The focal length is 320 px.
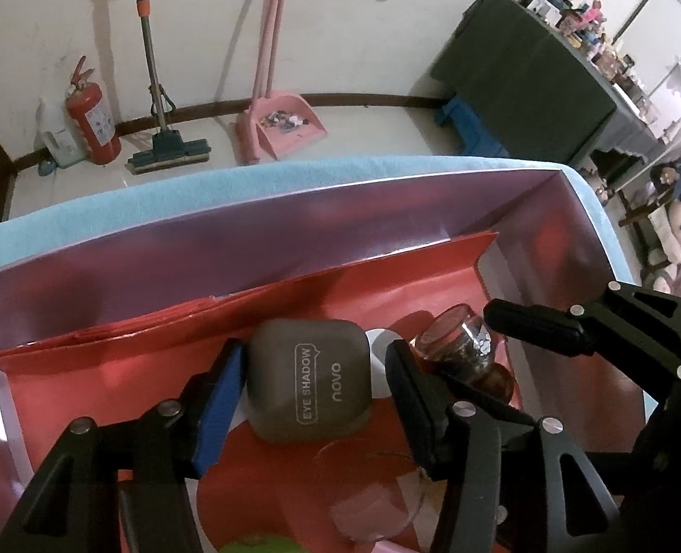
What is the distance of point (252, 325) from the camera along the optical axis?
0.419 feet

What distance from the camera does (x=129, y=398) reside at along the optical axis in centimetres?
10.3

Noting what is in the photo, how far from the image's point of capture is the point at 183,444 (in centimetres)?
6.3

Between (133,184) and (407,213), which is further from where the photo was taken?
(133,184)

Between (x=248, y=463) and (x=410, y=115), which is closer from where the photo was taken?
(x=248, y=463)

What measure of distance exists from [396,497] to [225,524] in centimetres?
8.0

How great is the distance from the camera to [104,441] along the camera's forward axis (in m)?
0.058

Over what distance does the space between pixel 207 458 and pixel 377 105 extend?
1481 millimetres

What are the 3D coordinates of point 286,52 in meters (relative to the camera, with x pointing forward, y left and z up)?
(0.871, 0.171, 0.764)

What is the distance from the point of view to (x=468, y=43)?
0.925 meters

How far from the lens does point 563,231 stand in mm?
142

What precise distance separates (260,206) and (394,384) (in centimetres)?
7.5

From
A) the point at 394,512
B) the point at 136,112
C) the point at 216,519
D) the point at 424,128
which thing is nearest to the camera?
the point at 216,519

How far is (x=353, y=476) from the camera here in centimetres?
12.1

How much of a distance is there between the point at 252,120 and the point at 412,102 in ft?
2.699

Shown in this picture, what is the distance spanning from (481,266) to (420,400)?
124mm

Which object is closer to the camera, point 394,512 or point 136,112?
point 394,512

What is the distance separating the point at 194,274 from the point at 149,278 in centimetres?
1.5

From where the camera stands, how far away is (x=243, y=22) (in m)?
0.697

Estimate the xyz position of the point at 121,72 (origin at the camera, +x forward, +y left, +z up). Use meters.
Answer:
(0.655, 0.672, 0.642)

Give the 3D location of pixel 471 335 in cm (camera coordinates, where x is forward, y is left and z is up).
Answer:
(12.3, -5.5, -2.5)

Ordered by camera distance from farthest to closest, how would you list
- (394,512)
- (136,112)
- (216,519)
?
(136,112), (394,512), (216,519)

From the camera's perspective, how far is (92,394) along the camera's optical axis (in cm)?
9.7
